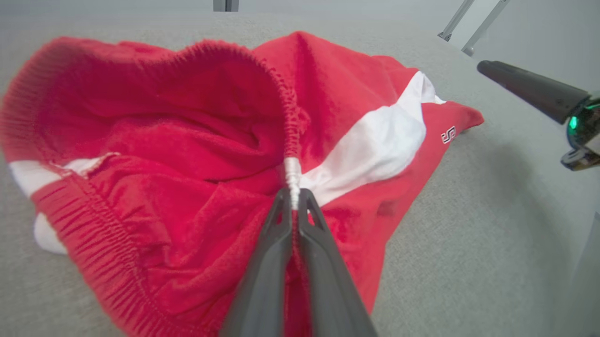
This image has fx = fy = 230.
pixel column 49, row 272 depth estimate (mm): 96
viewer distance to pixel column 537, row 20 (mm): 740
pixel column 435, row 21 / pixel column 484, row 42 distance (mm): 220
sensor-to-pixel column 435, row 21 distance (mm): 948
nearest pick (pixel column 484, row 42, pixel column 83, row 294): pixel column 83, row 294
